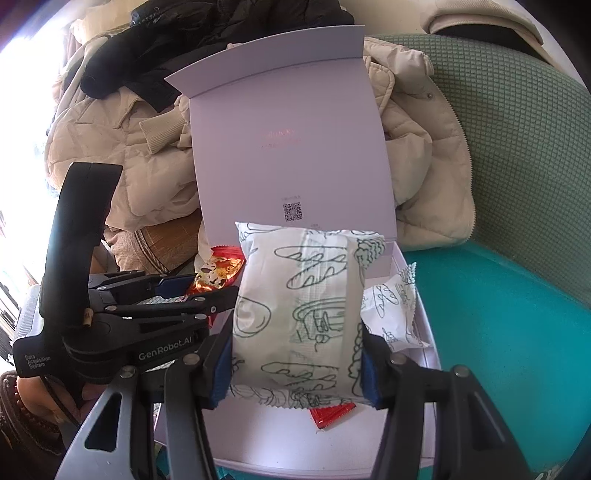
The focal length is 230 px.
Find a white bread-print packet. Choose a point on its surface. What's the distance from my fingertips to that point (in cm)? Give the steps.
Where the fingertips would meet: at (295, 317), depth ~ 12.9 cm
White bread-print packet: at (299, 314), depth ~ 8.7 cm
Ahead = object depth - fingertip depth = 8.7 - 12.9 = -4.2 cm
Right of the fingertips ~ 0.1 cm
Down from the fingertips ~ -1.3 cm
Straight-line distance = sqrt(ahead**2 + right**2 + down**2) = sqrt((-4.2)**2 + 0.1**2 + (-1.3)**2) = 4.4 cm
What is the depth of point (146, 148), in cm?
26.7
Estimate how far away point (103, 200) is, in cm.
7.0
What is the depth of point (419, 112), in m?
0.241
